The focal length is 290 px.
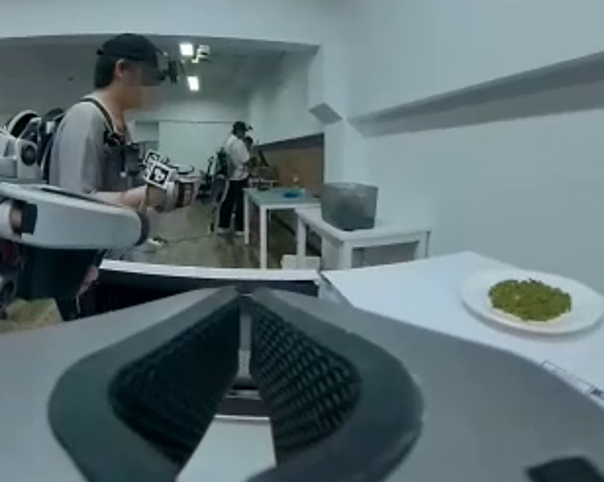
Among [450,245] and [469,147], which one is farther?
[450,245]

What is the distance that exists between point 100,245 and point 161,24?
8.032 feet

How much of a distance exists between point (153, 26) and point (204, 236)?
305.6 cm

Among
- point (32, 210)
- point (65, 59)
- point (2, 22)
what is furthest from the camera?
point (65, 59)

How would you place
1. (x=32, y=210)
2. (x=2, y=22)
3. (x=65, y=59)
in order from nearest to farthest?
1. (x=32, y=210)
2. (x=2, y=22)
3. (x=65, y=59)

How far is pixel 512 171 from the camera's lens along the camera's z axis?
1200mm

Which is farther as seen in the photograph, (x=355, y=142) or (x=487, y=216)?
(x=355, y=142)

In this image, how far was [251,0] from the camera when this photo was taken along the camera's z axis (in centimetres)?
184.7

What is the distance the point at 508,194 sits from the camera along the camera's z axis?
1.25 metres

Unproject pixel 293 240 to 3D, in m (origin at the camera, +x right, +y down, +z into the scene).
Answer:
(-0.123, -0.009, 4.321)

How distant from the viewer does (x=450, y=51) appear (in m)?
1.21

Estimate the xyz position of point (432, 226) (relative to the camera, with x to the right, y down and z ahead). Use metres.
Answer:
(0.782, -0.062, 1.782)

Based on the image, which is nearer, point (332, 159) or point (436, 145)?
point (436, 145)

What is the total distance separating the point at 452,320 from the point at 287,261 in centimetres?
259.6

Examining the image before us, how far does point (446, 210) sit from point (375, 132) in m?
0.89

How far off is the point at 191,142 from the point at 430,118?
4557 millimetres

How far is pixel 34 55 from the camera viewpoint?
10.223 feet

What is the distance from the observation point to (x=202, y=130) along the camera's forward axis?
4.98 m

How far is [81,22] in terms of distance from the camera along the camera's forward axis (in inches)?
58.51

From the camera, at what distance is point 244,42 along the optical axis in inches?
79.88

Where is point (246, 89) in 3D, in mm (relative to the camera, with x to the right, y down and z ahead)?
(-1003, -2807, 4945)

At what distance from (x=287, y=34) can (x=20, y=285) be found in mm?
2534

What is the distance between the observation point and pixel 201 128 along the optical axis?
495.2cm
